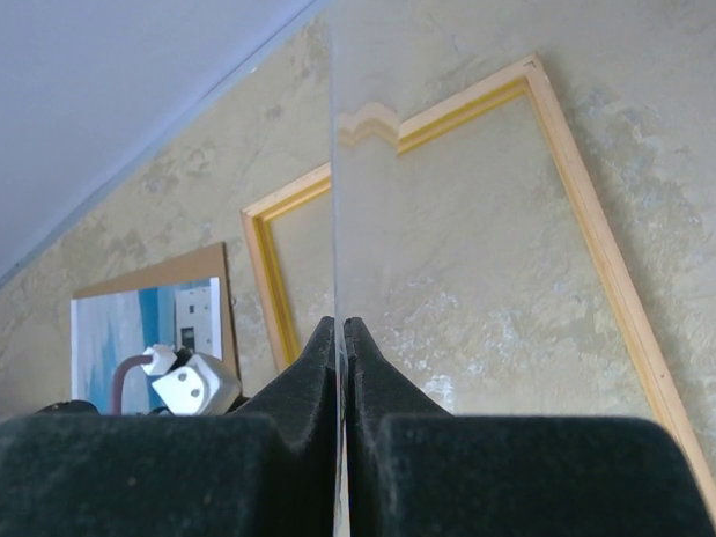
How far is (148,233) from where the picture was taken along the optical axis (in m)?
0.66

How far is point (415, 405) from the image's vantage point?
0.272 feet

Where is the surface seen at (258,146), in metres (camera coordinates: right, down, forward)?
(-0.115, -0.141, 0.579)

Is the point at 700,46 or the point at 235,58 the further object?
the point at 235,58

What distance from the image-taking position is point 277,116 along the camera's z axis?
569 mm

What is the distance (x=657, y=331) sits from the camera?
0.37 m

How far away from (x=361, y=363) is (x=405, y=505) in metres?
0.07

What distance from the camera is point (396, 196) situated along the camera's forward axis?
48.8 cm

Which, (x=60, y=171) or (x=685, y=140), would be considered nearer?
(x=685, y=140)

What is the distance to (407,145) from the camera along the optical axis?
1.597ft

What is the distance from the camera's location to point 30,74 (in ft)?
1.71

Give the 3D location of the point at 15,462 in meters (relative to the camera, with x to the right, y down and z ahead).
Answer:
(-0.022, 0.013, 0.031)

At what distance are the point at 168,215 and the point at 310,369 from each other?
0.60 m

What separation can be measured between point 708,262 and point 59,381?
0.81 m

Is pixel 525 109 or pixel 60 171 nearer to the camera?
pixel 525 109

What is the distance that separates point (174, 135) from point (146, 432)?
684 mm

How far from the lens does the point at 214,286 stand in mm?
591
